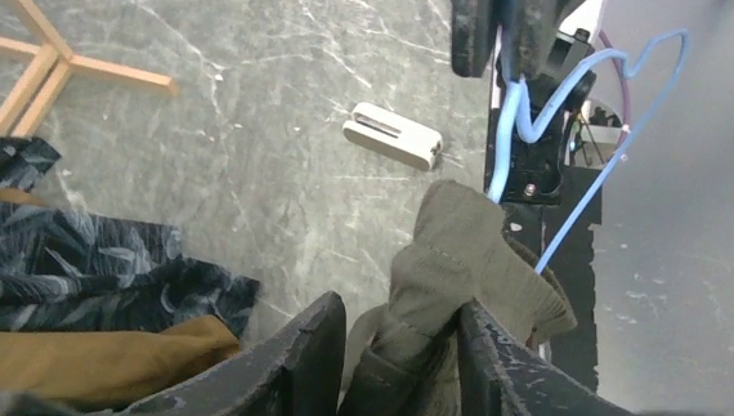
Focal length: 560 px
Q: Tell me how far into the scene the desk at (265, 80) sits, measured from the camera. Reply in plain English.
A: About 0.674 meters.
Q: Can you estimate how far the desk at (265, 80) is from the surface at (153, 162)? Reply in plain English.
A: It comes to 0.157 meters.
Q: Determine whether the surface at (153, 162) is located at a distance greater than 0.9 meters from the camera.
A: No.
Q: How far is the surface at (486, 393) from me, looking through this camera? Reply in plain English.
A: Approximately 0.079 meters.
Q: The surface at (281, 272) is how far from the camera? Reply in plain English.
A: I'd say 0.561 meters.
Q: How far from the camera would you say the surface at (182, 213) is? Reply in plain English.
A: It's 0.601 meters away.
Q: The surface at (94, 335) is how far from the camera? Reply in plain English.
A: It's 0.398 meters away.
